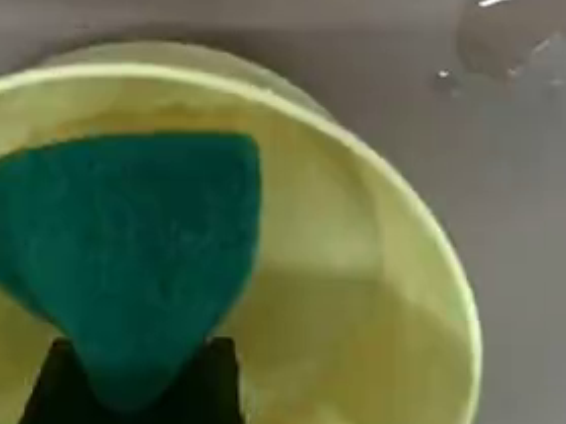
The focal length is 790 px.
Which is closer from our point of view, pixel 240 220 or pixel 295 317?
pixel 240 220

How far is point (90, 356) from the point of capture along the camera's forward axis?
0.424 feet

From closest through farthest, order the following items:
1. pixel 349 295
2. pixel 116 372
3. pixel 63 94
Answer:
pixel 116 372 < pixel 63 94 < pixel 349 295

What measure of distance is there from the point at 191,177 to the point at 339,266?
0.050m

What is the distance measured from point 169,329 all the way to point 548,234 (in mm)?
96

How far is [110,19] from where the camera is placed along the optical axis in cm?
15.6

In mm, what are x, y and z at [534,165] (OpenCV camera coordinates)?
(54, -11, 178)

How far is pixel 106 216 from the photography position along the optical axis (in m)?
0.134

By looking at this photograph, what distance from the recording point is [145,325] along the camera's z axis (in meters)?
0.131

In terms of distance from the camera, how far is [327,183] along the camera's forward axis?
0.552 feet

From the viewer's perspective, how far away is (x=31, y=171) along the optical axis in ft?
0.449

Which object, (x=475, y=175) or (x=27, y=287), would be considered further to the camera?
(x=475, y=175)

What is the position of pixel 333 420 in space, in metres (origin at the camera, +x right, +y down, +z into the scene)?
(0.010, 0.044, 0.173)

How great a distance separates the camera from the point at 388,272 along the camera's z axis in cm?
17.3

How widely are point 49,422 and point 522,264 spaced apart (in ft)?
0.382

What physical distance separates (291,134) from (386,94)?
0.074 feet

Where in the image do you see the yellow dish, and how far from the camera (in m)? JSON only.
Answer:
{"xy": [402, 339], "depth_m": 0.166}

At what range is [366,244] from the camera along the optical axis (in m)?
0.173
